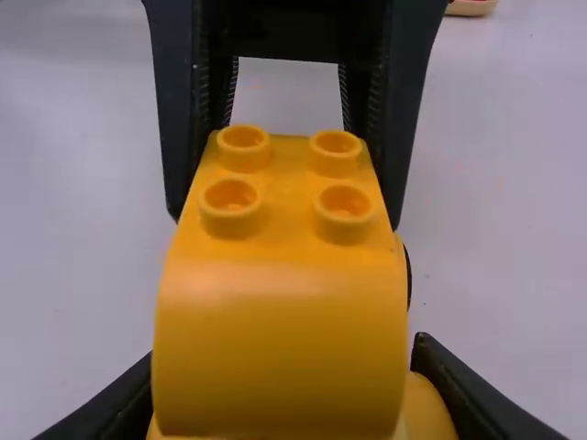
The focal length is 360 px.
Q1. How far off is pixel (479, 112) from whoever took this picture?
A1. Approx. 21 cm

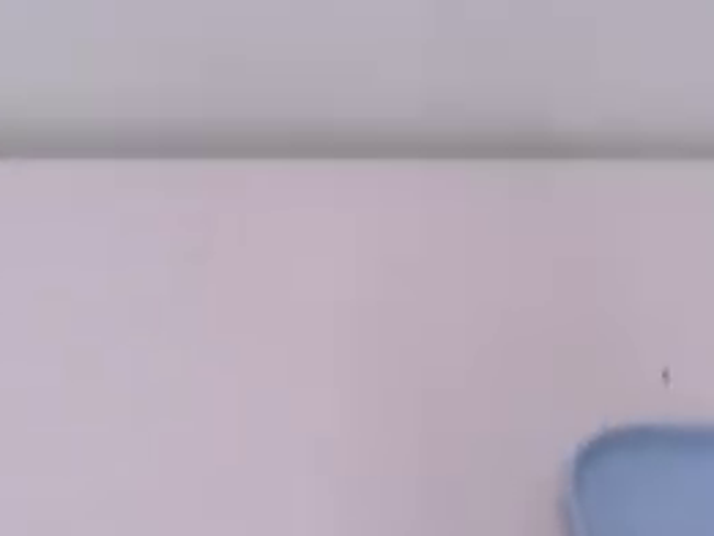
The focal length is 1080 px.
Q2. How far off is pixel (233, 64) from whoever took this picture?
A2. Approx. 57 cm

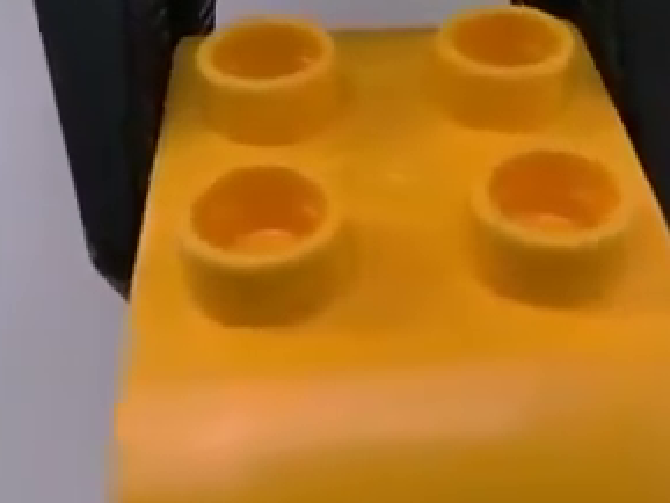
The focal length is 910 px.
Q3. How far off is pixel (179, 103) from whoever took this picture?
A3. Approx. 7 cm

